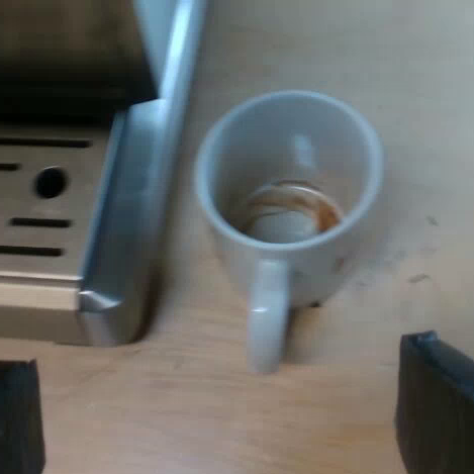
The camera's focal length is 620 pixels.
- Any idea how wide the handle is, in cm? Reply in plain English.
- 1.7 cm wide.
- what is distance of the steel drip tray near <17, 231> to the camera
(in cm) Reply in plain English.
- Around 33.4 cm.
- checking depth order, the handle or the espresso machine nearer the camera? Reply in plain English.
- The handle is closer.
